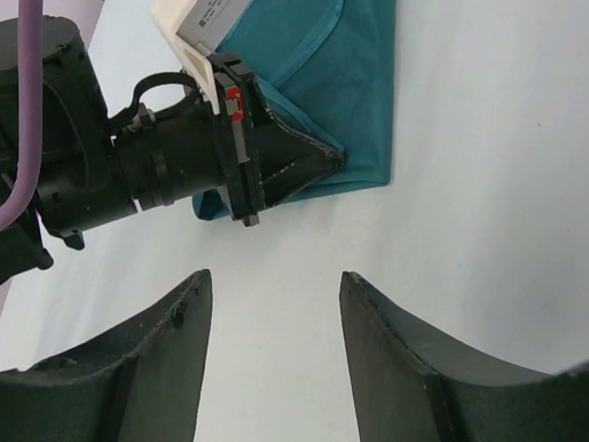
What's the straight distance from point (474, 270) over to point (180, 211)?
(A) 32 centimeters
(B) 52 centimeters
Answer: (A)
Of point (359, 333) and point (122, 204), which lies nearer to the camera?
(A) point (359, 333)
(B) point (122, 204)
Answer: (A)
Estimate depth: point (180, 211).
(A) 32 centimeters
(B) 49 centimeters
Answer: (B)
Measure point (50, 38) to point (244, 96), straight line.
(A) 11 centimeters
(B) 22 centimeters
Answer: (A)
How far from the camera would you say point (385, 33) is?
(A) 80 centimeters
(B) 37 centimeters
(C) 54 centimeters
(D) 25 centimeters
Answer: (B)
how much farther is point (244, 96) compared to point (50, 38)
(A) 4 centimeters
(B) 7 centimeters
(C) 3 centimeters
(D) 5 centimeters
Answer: (D)
